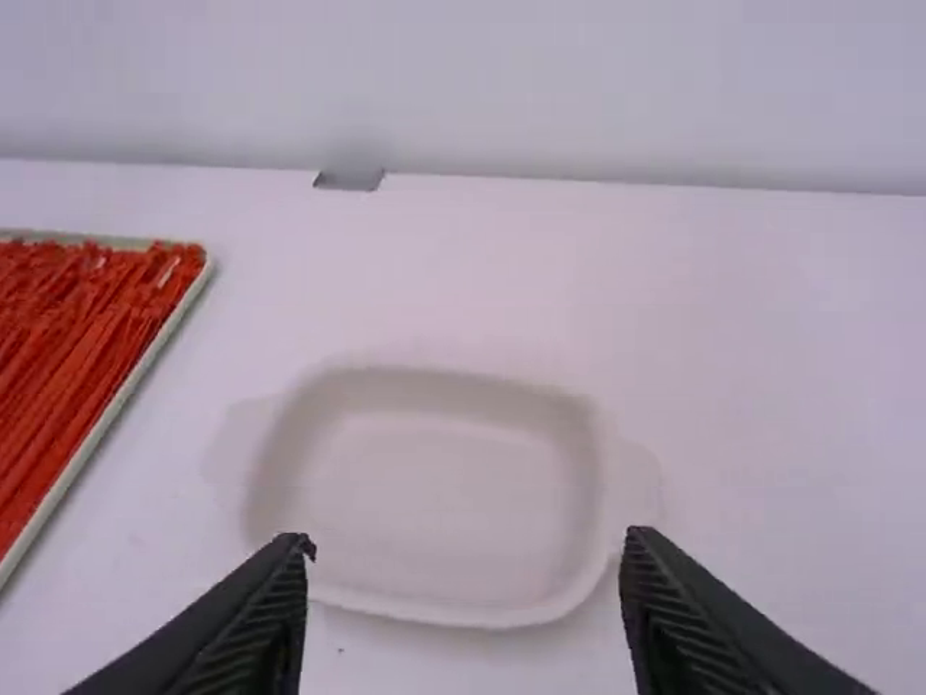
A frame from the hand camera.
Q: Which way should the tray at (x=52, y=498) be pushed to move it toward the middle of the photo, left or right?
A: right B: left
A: A
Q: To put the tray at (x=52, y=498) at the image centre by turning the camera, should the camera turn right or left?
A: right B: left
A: B
